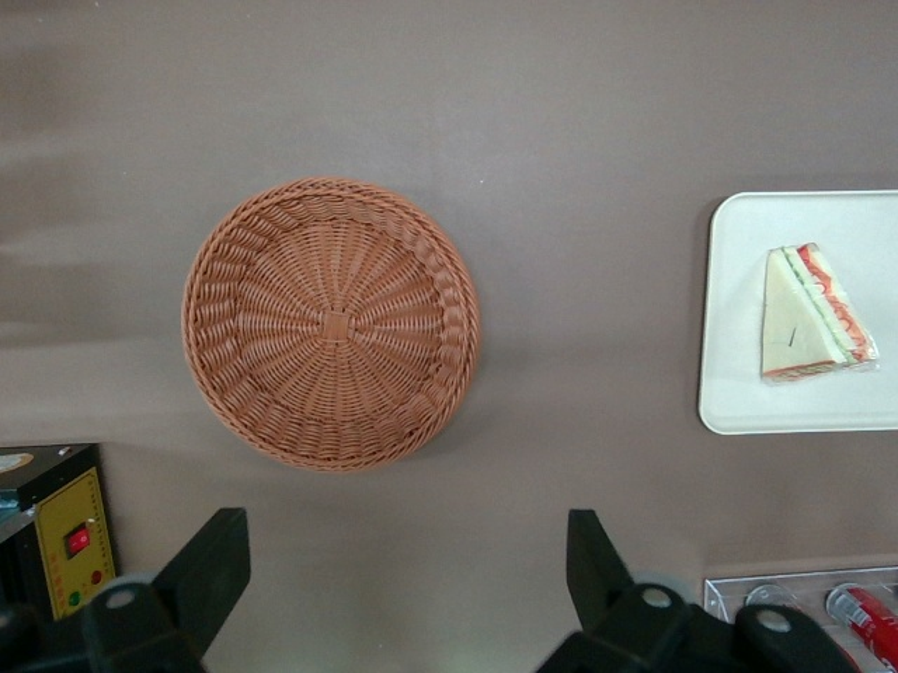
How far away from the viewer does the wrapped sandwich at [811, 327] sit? 520 millimeters
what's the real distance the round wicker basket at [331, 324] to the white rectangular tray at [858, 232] 571 millimeters
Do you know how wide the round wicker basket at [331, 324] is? 289 millimeters
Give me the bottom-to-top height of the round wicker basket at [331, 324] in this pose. 55 millimeters
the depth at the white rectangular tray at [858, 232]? 580 millimeters
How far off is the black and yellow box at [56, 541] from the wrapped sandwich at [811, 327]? 761 millimeters
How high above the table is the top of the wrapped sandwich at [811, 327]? 108 millimeters
